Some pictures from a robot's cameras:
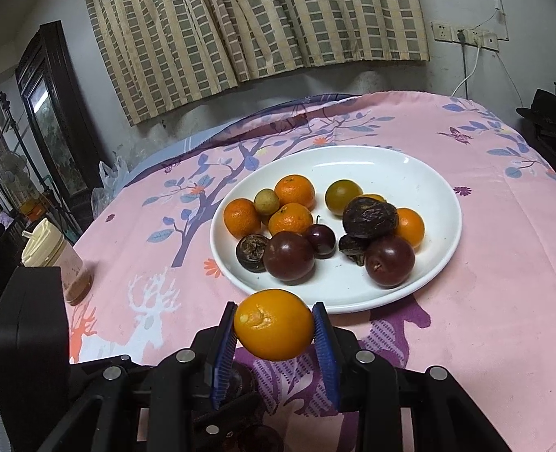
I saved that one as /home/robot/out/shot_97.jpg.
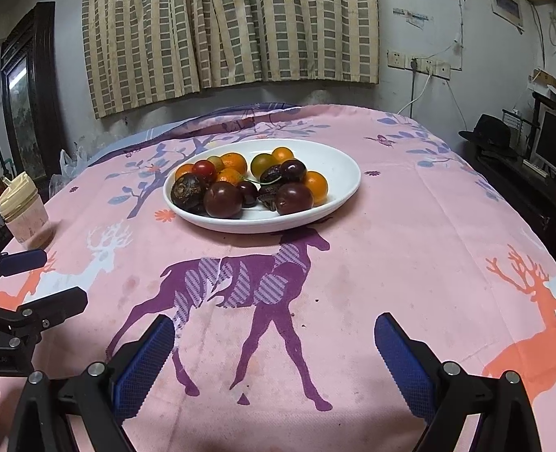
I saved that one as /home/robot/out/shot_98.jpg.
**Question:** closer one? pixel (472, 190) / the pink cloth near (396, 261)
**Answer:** pink cloth near (396, 261)

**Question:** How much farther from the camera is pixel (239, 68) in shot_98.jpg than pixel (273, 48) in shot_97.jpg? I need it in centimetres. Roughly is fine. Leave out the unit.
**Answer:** 12

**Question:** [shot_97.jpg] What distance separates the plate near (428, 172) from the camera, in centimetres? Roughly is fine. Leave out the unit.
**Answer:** 25

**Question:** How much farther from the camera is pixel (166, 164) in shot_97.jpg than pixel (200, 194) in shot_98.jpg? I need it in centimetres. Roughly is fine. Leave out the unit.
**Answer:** 29

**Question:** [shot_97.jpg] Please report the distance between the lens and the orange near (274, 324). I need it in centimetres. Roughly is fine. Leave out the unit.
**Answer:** 9

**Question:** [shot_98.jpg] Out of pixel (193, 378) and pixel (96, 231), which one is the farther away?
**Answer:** pixel (96, 231)

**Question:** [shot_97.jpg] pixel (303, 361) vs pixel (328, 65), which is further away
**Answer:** pixel (328, 65)

